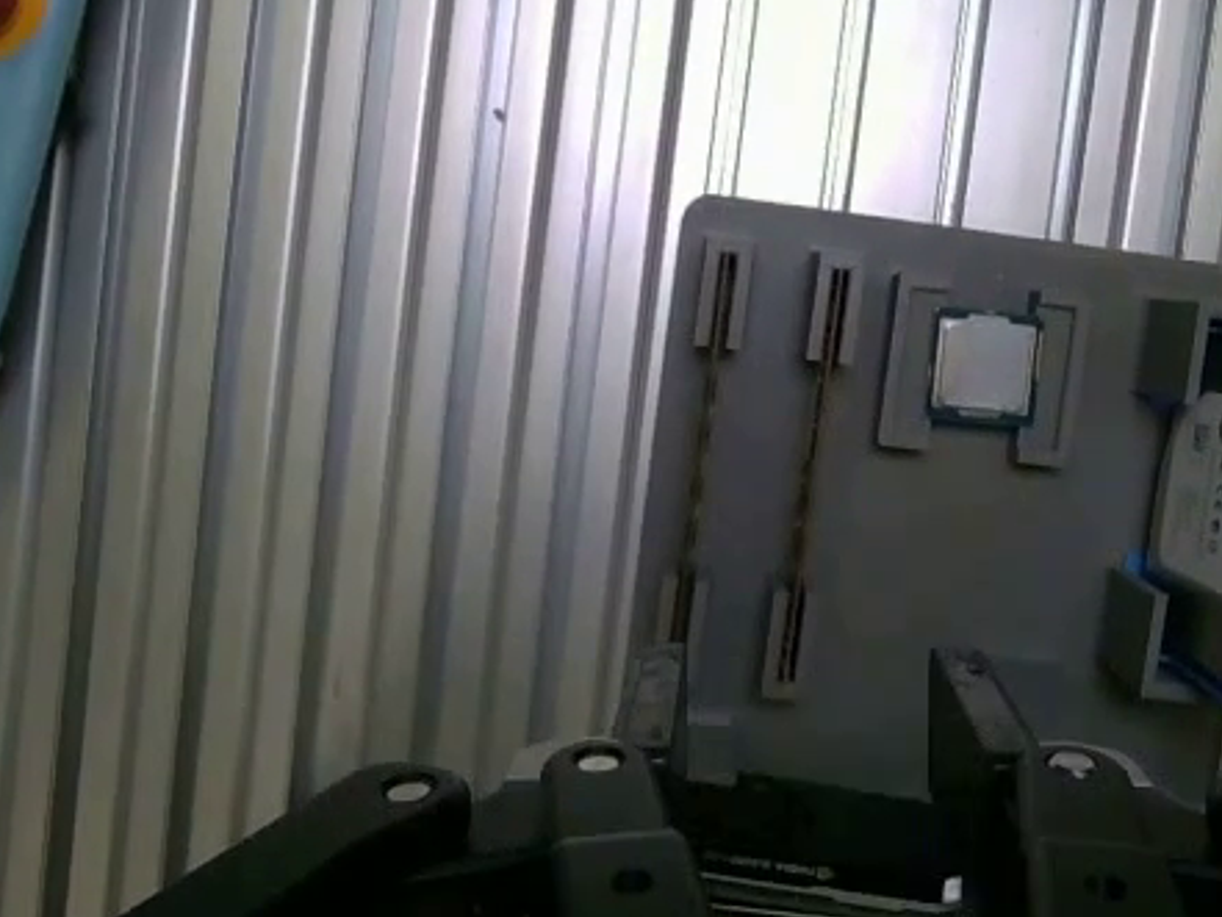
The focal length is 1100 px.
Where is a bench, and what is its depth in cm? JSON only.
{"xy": [400, 217], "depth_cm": 36.9}
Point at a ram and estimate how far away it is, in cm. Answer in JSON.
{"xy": [804, 461], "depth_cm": 36.9}
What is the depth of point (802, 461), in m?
0.369
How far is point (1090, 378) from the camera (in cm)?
37.1
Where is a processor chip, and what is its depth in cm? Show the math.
Pixel: (979, 369)
Edges: (979, 422), (988, 315)
Apparent span = √((988 − 979)² + (422 − 315)²) = 107 px
Actual span ≈ 3.6 cm
Depth = focal length × actual span / apparent span = 1100 × 3.6 / 107 = 37.0 cm
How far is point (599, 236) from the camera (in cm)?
37.2
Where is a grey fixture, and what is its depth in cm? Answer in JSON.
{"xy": [951, 561], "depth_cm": 37.3}
